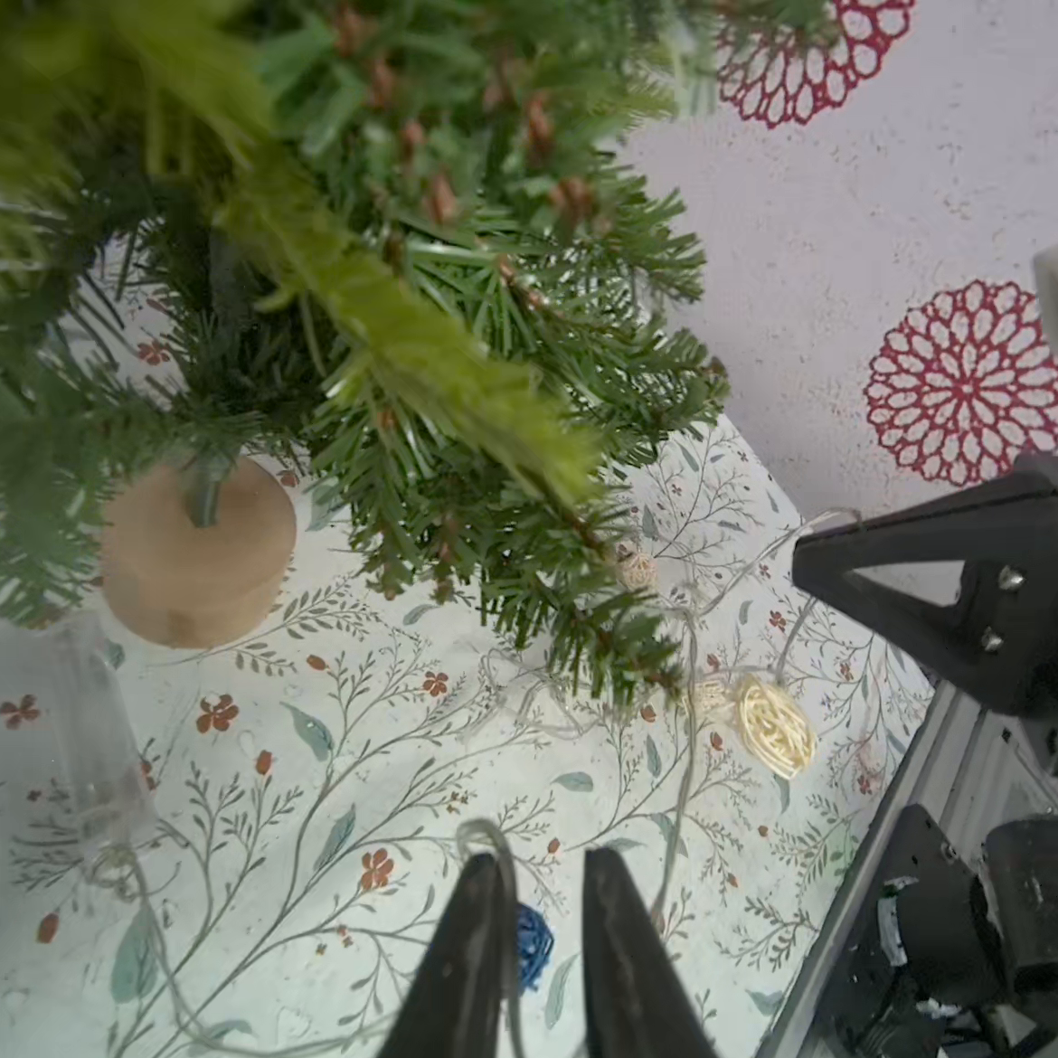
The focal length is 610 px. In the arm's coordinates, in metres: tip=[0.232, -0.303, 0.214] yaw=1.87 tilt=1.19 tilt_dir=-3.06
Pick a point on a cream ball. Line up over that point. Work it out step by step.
Cream ball: at (773, 729)
Spot straight below the gripper: (302, 979)
Gap right in the image ≈ 0.287 m
Gap up in the image ≈ 0.147 m
Image right, in the arm's axes = (cos(yaw), sin(yaw)) = (cos(1.87), sin(1.87)) = (-0.295, 0.956)
Image up, in the arm's axes = (-sin(yaw), cos(yaw)) = (-0.956, -0.295)
Move = gap right × image right + gap up × image up = 0.287 × (-0.295, 0.956) + 0.147 × (-0.956, -0.295) = (-0.225, 0.231) m
Goal = tip + move = (0.232, -0.303) + (-0.225, 0.231) = (0.007, -0.072) m
Length of the move = √((-0.225)² + 0.231²) = 0.322 m
Lined up already (within 0.02 m)? 0.322 ≥ 0.02, so no
